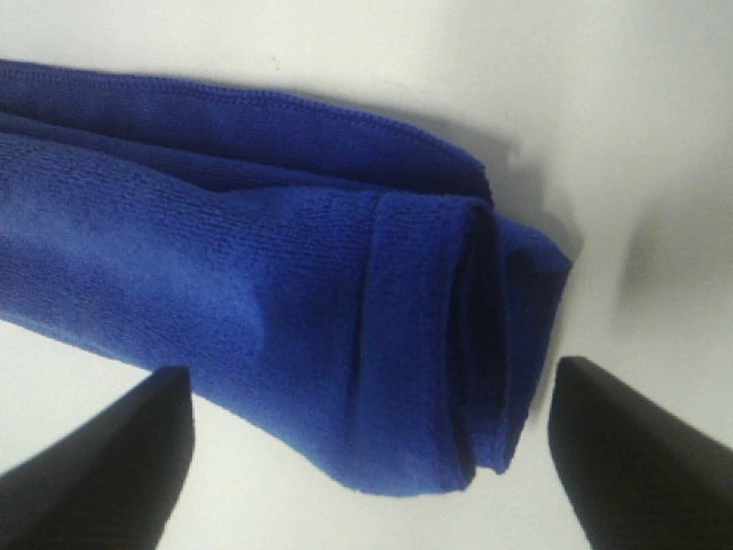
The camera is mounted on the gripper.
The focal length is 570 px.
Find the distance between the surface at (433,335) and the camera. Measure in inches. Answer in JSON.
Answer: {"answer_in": 4.9}
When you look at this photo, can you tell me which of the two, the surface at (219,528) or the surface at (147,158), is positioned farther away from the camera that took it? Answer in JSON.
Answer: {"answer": "surface at (219,528)"}
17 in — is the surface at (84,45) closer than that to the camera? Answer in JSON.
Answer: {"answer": true}
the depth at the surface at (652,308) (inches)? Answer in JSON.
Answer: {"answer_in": 5.9}
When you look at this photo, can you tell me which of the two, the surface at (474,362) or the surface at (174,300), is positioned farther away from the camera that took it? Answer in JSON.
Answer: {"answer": "surface at (174,300)"}
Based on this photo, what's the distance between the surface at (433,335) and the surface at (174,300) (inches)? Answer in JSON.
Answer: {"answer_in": 2.9}
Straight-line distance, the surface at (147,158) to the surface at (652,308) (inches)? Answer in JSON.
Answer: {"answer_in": 5.8}
